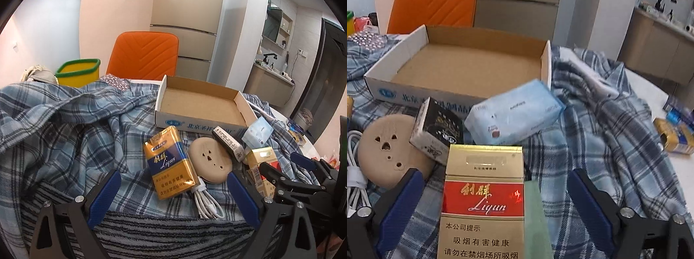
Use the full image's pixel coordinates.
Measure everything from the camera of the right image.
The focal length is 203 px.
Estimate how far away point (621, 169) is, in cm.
18.0
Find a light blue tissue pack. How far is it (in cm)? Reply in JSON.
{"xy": [515, 117], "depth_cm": 16.8}
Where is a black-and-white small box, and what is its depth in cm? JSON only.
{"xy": [438, 130], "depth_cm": 16.7}
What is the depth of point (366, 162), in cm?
15.5
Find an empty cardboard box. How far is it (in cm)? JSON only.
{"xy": [462, 67], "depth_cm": 31.6}
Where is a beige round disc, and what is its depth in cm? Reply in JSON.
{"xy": [387, 149], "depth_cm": 17.0}
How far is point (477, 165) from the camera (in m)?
0.140
